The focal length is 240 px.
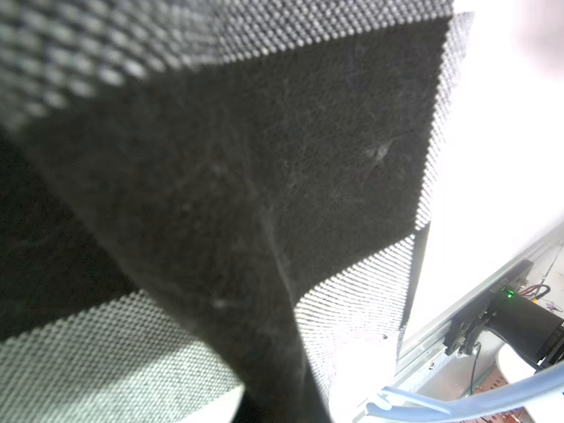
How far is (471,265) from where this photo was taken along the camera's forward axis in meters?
0.251

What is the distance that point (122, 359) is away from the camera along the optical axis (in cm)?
8.4

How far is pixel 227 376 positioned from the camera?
11.3 cm

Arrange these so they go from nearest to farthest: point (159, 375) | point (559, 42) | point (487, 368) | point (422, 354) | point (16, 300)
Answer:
point (16, 300)
point (159, 375)
point (559, 42)
point (422, 354)
point (487, 368)

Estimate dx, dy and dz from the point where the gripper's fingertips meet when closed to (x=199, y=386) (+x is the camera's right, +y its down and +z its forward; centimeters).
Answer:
(-3.7, 2.4, 1.0)

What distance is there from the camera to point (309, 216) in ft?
0.259

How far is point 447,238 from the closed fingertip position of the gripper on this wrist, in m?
0.168

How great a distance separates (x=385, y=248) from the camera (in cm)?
9.9

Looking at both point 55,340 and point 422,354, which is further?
point 422,354

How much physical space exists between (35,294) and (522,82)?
0.842 feet

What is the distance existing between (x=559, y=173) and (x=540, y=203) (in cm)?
3.7

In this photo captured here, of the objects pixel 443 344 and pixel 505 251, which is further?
pixel 443 344

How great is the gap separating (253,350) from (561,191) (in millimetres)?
456

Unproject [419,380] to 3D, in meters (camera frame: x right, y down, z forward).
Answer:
(0.186, 0.215, 0.323)

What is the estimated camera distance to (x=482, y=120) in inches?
5.75

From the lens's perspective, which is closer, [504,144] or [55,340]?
[55,340]

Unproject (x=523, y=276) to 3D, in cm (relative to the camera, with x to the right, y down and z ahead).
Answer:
(37.6, 9.4, 36.9)

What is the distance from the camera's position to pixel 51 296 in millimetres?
65

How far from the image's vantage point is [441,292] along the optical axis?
23.7 cm

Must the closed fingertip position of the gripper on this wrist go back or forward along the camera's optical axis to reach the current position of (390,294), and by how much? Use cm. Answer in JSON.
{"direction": "forward", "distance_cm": 2.0}

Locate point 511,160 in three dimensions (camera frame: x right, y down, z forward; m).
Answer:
(0.188, -0.039, 0.193)

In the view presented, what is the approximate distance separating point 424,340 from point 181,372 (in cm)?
27.9

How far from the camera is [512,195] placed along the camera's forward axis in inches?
8.93

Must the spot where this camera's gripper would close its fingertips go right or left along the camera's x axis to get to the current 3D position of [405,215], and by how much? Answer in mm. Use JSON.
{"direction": "right", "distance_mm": 49}

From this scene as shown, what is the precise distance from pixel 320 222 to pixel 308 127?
0.101 feet

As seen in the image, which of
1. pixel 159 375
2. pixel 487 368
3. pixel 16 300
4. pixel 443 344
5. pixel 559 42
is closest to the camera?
pixel 16 300
